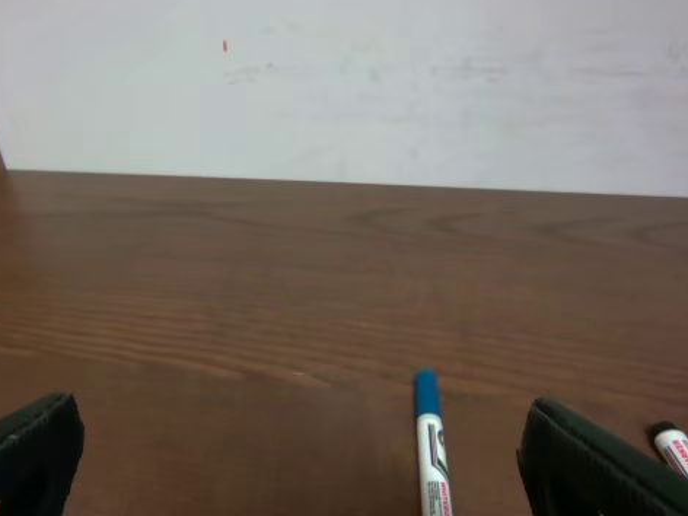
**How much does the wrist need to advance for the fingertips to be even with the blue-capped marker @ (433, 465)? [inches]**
4.1 in.

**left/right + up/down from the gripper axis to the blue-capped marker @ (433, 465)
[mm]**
Shift 73 mm to the right and 138 mm down.

